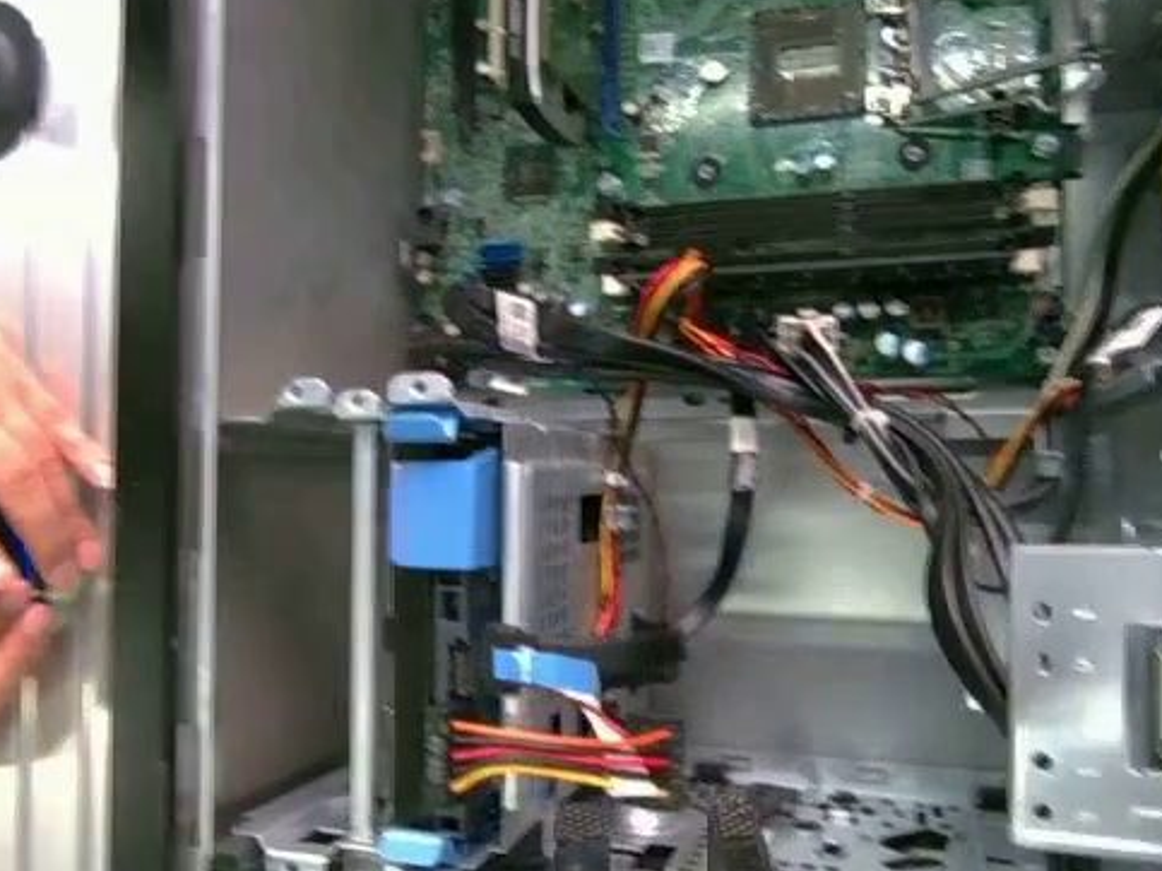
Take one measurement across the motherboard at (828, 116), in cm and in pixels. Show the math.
True size: about 24.8 cm
Opposite edges: (428, 90), (1073, 132)
Apparent size = sqrt((1073 - 428)^2 + (132 - 90)^2) = 646 px
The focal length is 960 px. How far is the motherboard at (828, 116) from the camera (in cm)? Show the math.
Depth = focal length * true size / apparent size = 960 * 24.8 / 646 = 36.9 cm
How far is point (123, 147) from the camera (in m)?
0.247
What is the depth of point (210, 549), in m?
0.245
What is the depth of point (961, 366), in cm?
33.3
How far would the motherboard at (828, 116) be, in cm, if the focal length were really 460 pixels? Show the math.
Depth = focal length * true size / apparent size = 460 * 24.8 / 646 = 17.7 cm
